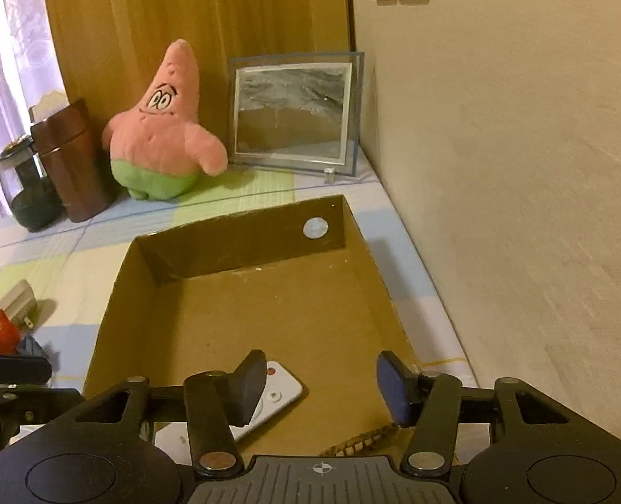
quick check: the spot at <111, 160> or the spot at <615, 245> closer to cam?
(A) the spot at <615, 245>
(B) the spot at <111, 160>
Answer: A
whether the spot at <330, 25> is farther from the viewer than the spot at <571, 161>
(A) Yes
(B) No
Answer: A
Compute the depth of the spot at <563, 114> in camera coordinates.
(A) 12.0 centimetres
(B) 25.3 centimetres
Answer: A
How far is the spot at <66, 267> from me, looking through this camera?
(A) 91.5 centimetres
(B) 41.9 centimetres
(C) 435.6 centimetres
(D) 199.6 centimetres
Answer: B
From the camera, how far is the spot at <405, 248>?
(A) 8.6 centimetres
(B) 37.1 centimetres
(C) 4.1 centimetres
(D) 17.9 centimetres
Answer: B
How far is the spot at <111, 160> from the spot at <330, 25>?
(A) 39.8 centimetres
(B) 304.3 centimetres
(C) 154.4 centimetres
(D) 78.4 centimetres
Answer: A
